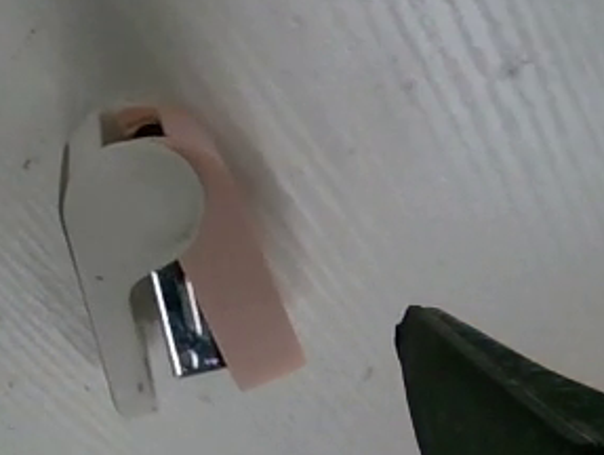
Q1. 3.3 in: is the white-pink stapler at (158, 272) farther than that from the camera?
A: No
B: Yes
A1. B

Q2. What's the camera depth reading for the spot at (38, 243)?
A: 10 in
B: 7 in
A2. B

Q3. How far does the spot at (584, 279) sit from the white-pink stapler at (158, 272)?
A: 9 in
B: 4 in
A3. B

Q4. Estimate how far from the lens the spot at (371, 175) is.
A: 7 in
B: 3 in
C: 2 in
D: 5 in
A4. A

